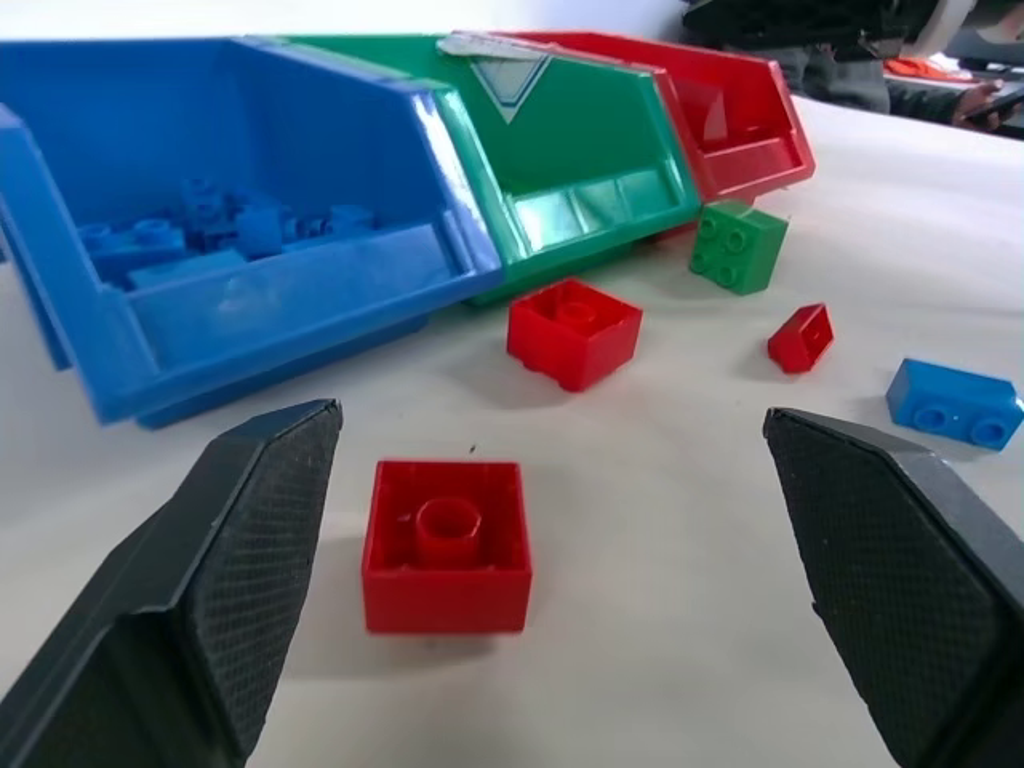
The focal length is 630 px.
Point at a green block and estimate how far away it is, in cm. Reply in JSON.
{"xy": [738, 244], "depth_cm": 27.7}
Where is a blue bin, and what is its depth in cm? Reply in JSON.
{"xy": [325, 288], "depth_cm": 17.9}
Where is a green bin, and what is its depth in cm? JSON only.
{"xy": [588, 192], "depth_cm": 25.0}
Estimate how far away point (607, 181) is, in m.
0.259
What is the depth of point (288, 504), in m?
0.079
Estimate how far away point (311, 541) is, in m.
0.090
